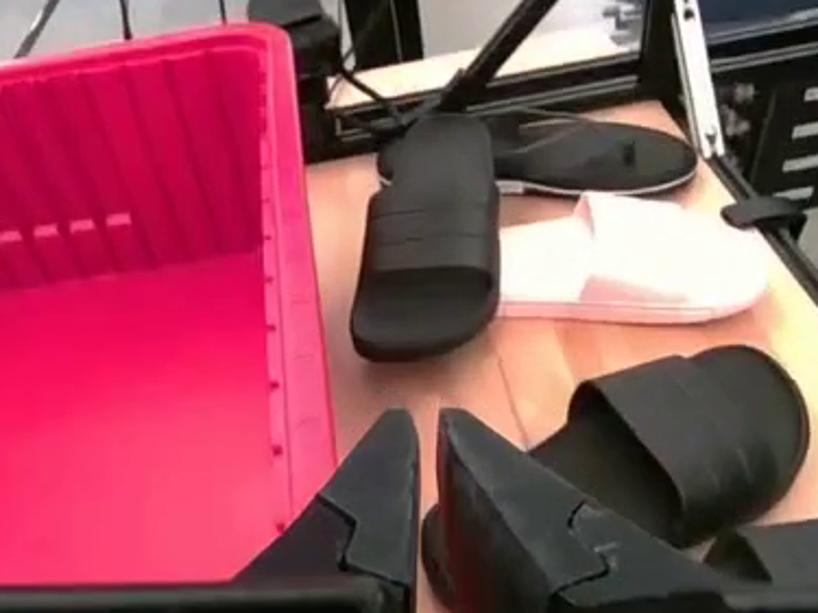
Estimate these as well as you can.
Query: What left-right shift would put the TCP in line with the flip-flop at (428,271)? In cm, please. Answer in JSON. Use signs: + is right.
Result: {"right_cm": 3.8}
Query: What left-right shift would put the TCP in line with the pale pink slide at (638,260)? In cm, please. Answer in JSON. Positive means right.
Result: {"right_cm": 18.7}
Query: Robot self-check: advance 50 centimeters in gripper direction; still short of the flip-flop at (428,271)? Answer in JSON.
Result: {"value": false}
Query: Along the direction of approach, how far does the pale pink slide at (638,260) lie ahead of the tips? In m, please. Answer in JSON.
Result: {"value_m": 0.386}
